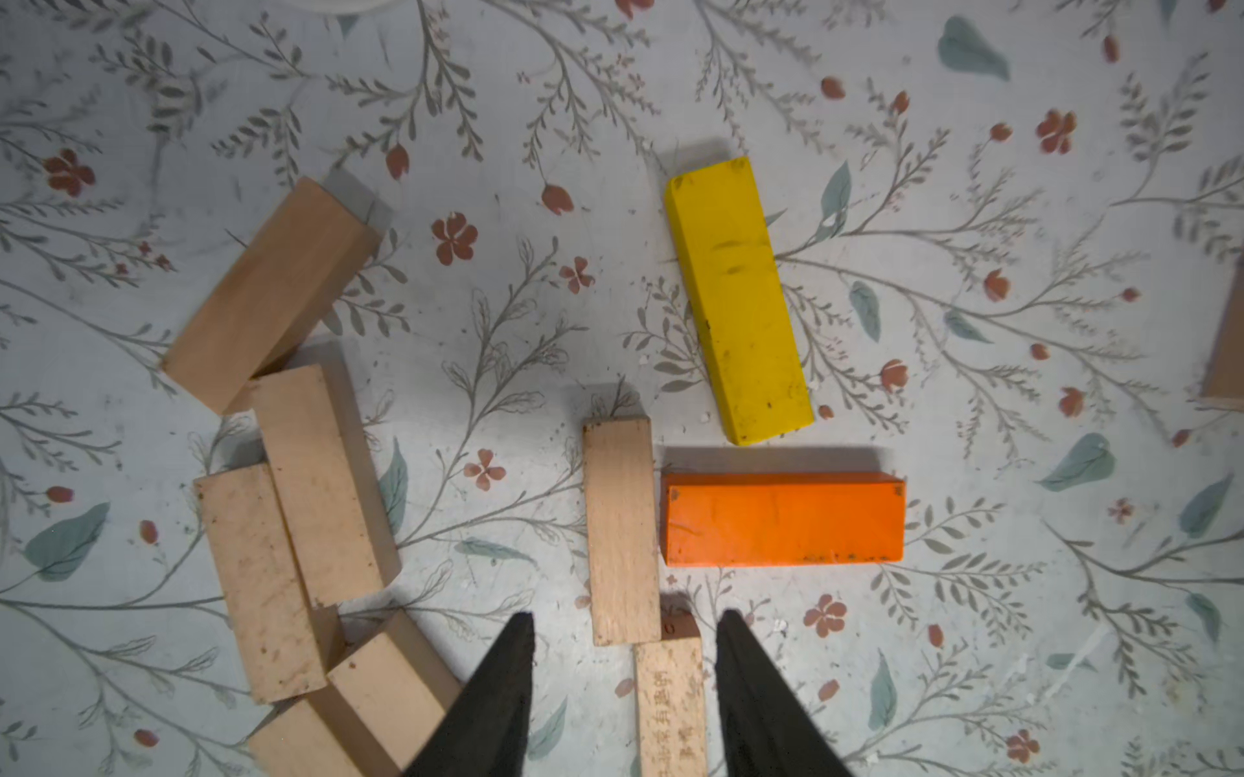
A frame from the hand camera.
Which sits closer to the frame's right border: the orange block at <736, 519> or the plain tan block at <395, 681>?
the orange block
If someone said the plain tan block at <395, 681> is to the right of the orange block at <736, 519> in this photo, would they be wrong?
yes
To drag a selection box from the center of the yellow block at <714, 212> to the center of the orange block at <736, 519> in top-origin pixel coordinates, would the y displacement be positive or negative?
positive
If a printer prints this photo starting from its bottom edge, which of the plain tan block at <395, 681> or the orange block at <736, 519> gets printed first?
the plain tan block
